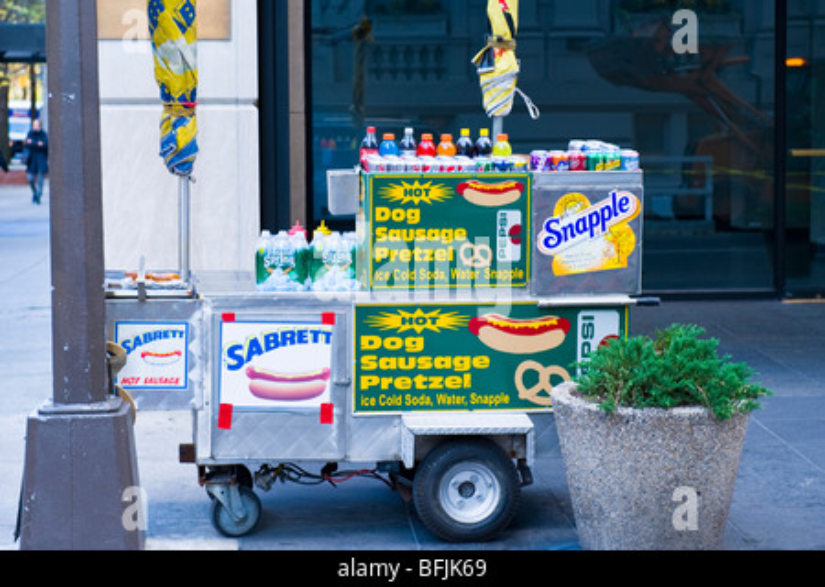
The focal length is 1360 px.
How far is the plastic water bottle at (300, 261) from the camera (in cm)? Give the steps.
Endpoints: (296, 224), (307, 289)
True span ≈ 33.1 cm
Span in pixels = sqrt((307 - 296)^2 + (289 - 224)^2) = 66 px
Distance = focal length * true span / span in pixels = 1360 * 33.1 / 66 = 682.1 cm
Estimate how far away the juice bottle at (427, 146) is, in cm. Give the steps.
Endpoints: (426, 132), (426, 156)
True span ≈ 12.7 cm
Span in pixels = 156 - 132 = 24 px
Distance = focal length * true span / span in pixels = 1360 * 12.7 / 24 = 719.7 cm
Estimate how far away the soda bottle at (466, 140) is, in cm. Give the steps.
Endpoints: (464, 127), (464, 156)
True span ≈ 15.2 cm
Span in pixels = 156 - 127 = 29 px
Distance = focal length * true span / span in pixels = 1360 * 15.2 / 29 = 712.8 cm
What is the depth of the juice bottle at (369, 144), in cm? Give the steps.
Endpoints: (372, 126), (362, 168)
True span ≈ 23.6 cm
Span in pixels = sqrt((372 - 362)^2 + (168 - 126)^2) = 43 px
Distance = focal length * true span / span in pixels = 1360 * 23.6 / 43 = 746.4 cm
